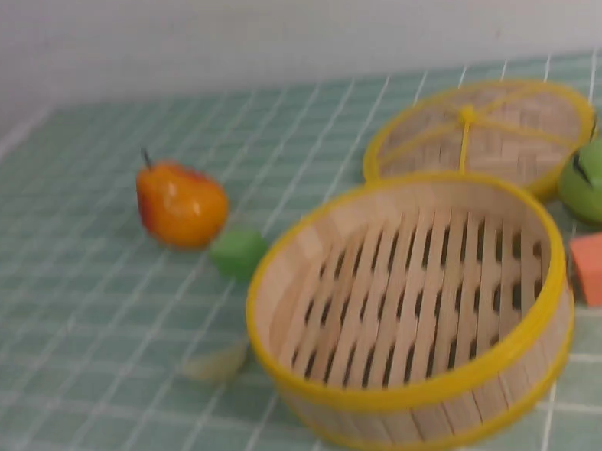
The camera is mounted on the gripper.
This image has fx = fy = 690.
Can you tell how far the steamer seen at (414,408) is from the camera? No need to be exact. Write numbers in words.
Answer:
thirty-nine centimetres
How far is the steamer seen at (414,408) located from the spot at pixel (215,253)? No need to be exact. Write numbers in words.
Answer:
twenty-eight centimetres
Which sits closer to the camera, the spot at pixel (325,34) or the spot at pixel (352,171), in this frame?
Answer:
the spot at pixel (352,171)
Compute the depth of the spot at pixel (537,47) in camera coordinates. No need to be exact. Write numbers in words.
Answer:
seventy-six centimetres
The spot at pixel (493,420) closer than 17 centimetres to the lens?
Answer:
no
Check whether the distance from the camera to the spot at pixel (2,200) is below 200 centimetres.
Answer:
yes
What distance is the spot at pixel (215,253) from the camera at? No need to be exact. Write numbers in words.
Answer:
sixty-two centimetres
How much distance separates the camera from the spot at pixel (315,293)? No need to be exact. Write numbers in words.
Answer:
fifty-four centimetres
